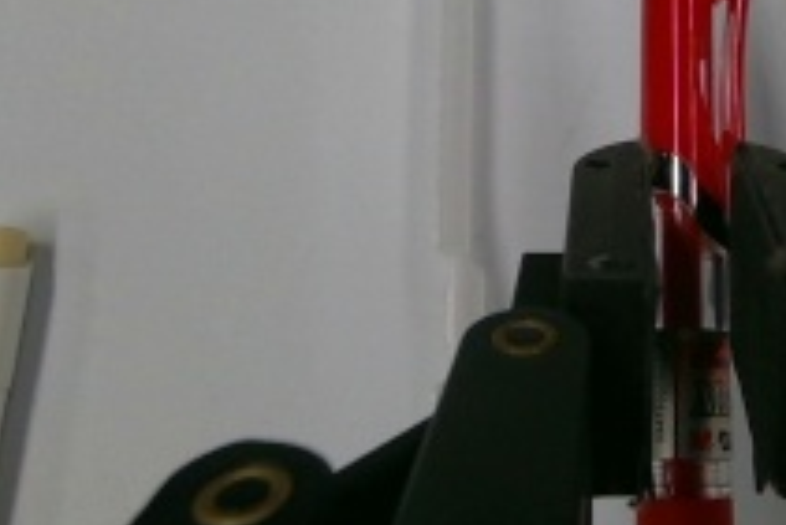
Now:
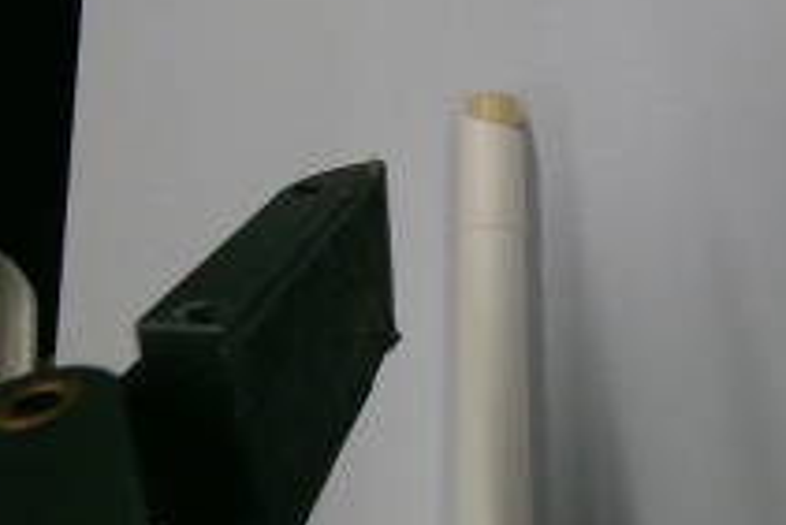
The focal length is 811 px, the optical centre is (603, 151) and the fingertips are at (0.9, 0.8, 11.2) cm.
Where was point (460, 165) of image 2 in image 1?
out of view
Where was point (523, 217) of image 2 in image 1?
[6, 369]
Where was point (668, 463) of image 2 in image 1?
out of view
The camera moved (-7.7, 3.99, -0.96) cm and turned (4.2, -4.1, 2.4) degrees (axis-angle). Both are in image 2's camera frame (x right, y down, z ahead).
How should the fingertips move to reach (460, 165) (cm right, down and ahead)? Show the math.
In image 1: out of view, so can't triangulate
Depth ≈ 15.5 cm
Right of the camera = (x - centre x) * depth / focal length = (460 - 603) * 15.5 / 811 = -2.7 cm
Down from the camera = (y - centre y) * depth / focal length = (165 - 151) * 15.5 / 811 = 0.3 cm
From the fingertips = (right, down, depth) - fingertips = (-2.7, 0.3, 15.5) - (0.9, 0.8, 11.2) = (-3.6, -0.5, 4.3) cm
If I closed now, would that point be between the fingertips? no
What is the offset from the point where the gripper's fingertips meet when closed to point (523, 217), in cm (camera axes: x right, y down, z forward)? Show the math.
In image 1: (6, 369)
Lens distortion: small
Corrected for the turn = (6, 369) rotated by (-4.2, 4.1, -2.4) degrees = (89, 445)
Parallax in x = 89 - 523 = -434 px
Pixels from centre = 89 - 603 = -514 px
Depth = (focal length * move right - pixels from centre * move ahead) / parallax = (811 * (-7.7) - (-514) * (-0.96)) / (-434) = (-6244.7 - 493.44) / (-434) = -6738.14 / (-434) = 15.5 cm
Right of the camera = (x - centre x) * depth / focal length = (523 - 603) * 15.5 / 811 = -1.5 cm
Down from the camera = (y - centre y) * depth / focal length = (217 - 151) * 15.5 / 811 = 1.3 cm
From the fingertips = (right, down, depth) - fingertips = (-1.5, 1.3, 15.5) - (0.9, 0.8, 11.2) = (-2.4, 0.5, 4.3) cm
If I closed now, would that point be between the fingertips? no
